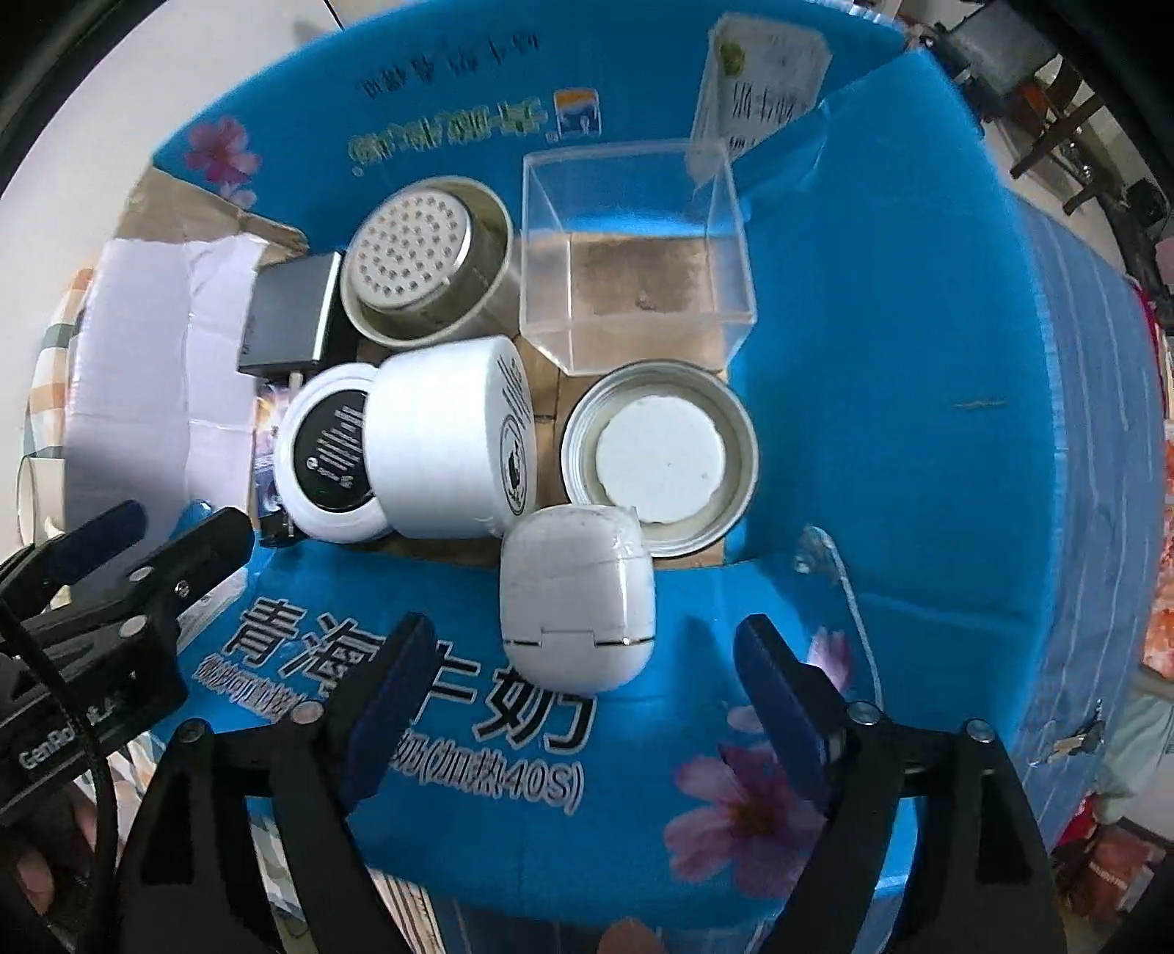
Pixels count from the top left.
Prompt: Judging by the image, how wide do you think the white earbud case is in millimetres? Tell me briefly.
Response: The width of the white earbud case is 44 mm.

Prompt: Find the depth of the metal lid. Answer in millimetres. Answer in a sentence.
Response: Seen from the camera, the metal lid lies at a depth of 146 mm.

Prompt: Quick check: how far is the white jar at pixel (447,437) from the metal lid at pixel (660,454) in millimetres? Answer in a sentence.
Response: In the real scene, the white jar and the metal lid are separated by 67 mm, point to point.

